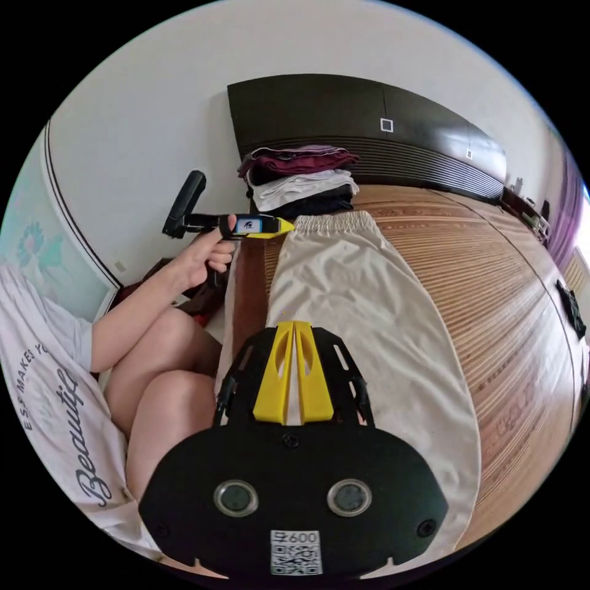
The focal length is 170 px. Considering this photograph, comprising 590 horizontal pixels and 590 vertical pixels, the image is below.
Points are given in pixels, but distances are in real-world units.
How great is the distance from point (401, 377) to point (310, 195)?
0.806 meters

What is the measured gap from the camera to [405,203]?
887 millimetres

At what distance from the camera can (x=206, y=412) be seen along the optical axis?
408 mm

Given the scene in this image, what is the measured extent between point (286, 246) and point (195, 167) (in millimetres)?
1422

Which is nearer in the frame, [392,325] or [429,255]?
[392,325]

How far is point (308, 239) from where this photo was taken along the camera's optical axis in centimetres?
65.0

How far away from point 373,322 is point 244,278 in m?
0.474

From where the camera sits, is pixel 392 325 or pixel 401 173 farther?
pixel 401 173

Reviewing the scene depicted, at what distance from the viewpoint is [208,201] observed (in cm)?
147.5

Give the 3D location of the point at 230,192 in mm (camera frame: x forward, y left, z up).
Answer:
(1453, 605, 1081)

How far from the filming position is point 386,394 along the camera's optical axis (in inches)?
13.24

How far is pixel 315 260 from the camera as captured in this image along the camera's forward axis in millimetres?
584

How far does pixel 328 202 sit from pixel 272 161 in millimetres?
374

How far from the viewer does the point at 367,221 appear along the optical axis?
0.618 metres

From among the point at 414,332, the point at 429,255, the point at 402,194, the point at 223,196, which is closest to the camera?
the point at 414,332

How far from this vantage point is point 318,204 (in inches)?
32.38

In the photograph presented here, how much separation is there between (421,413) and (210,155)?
2.042 metres

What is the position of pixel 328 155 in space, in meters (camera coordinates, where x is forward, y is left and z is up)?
(0.673, -0.187, 0.737)

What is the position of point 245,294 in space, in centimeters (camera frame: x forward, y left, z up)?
(59.7, 16.1, 2.9)

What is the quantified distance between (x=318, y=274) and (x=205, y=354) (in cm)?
51.8

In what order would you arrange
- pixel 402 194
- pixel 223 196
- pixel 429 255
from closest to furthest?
pixel 429 255, pixel 402 194, pixel 223 196

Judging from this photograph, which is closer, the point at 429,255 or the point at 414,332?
the point at 414,332

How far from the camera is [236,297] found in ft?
1.975
